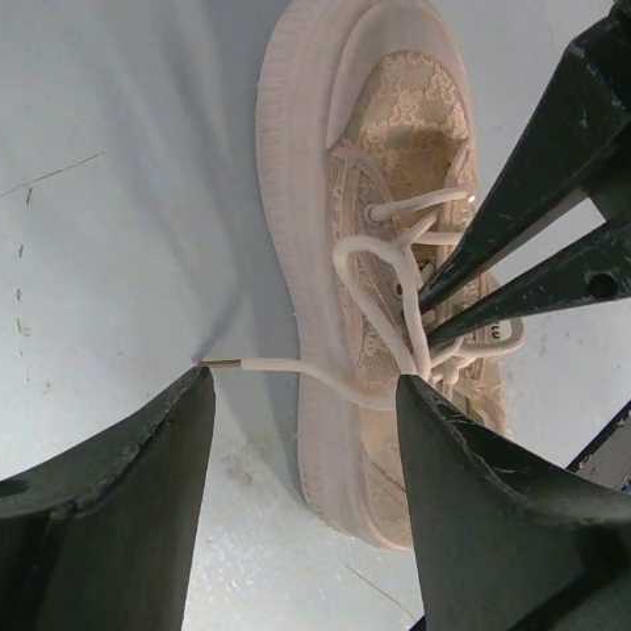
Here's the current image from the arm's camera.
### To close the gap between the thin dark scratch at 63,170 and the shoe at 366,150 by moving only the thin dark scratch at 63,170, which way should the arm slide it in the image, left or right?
right

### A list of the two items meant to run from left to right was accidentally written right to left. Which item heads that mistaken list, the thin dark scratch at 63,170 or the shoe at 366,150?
the shoe

